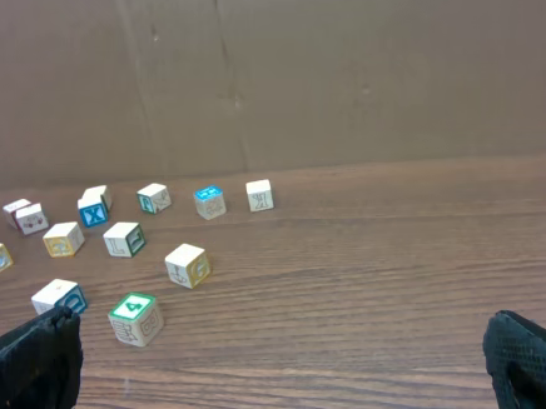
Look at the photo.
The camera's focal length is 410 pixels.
<question>Teleop here, how wide is the white teal-sided wooden cube at (135,315) so I can set the jaws?</question>
<answer>4.6 cm</answer>
<question>I'm about to grab the white block at (188,265). How wide is it?</question>
<answer>4.4 cm</answer>
<question>Depth estimate for the white teal-sided wooden cube at (135,315), please.</question>
<answer>33.5 cm</answer>
<question>How far away from the viewer does the white block at (188,265) sit?</question>
<answer>39.4 cm</answer>
